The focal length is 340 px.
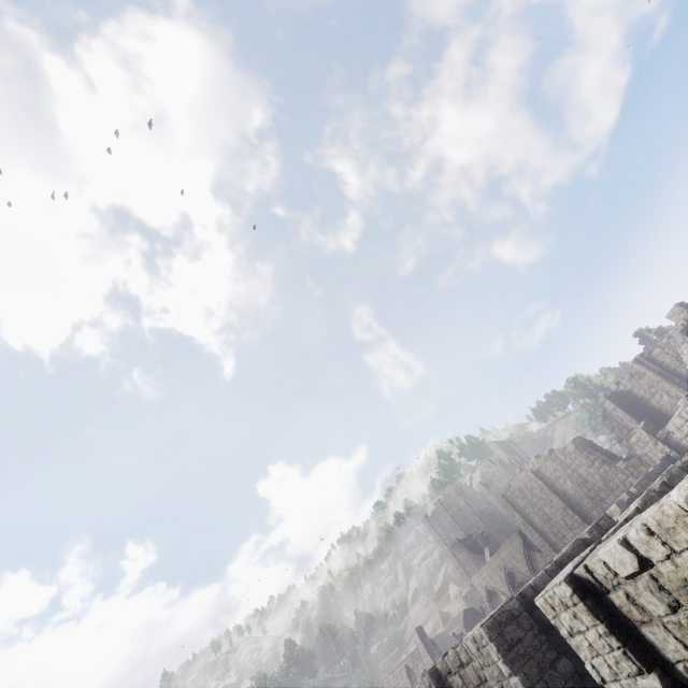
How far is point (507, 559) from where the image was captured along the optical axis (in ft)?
112

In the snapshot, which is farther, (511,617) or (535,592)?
(535,592)

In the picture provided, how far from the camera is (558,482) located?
2798 cm

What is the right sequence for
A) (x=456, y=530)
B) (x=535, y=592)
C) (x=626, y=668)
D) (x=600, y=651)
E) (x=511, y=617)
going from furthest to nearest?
(x=456, y=530) > (x=535, y=592) > (x=511, y=617) > (x=600, y=651) > (x=626, y=668)

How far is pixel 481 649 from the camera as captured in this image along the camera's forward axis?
8.52 meters

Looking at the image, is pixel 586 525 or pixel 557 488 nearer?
pixel 586 525

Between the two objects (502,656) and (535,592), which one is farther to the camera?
(535,592)

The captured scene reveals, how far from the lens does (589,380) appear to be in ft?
205

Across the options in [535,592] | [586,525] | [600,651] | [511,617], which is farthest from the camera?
[586,525]

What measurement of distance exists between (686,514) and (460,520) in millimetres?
65648

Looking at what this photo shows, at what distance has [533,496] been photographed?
30.3 m

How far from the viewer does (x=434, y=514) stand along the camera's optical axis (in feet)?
212

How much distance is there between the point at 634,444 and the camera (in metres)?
22.4

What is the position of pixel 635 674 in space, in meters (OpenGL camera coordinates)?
(4.38, -4.97, -5.17)

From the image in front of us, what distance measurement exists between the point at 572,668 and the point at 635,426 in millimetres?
29023

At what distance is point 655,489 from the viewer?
749cm

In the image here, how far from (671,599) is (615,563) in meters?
0.64

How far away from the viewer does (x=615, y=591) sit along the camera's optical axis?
5.36 meters

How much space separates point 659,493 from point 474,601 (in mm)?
61156

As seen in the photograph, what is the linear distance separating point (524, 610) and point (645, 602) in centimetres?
477

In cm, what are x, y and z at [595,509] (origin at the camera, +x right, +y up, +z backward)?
(1891, -1243, -2592)

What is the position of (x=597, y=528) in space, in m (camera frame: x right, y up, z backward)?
(7.82, -5.69, -10.62)

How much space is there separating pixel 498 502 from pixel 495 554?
6.41 meters
